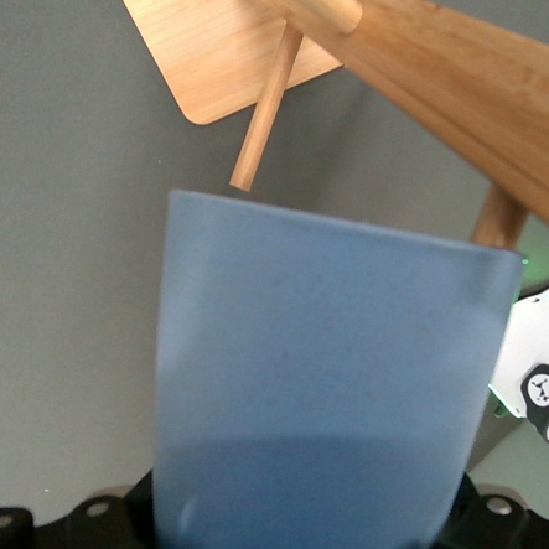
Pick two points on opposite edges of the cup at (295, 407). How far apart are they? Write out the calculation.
Physical span ≈ 6.5 cm
Opposite edges: (156, 381), (473, 441)
Span in the image = √((473 − 156)² + (441 − 381)²) = 323 px
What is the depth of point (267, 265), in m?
0.079
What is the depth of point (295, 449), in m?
0.087
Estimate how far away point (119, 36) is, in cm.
31.2
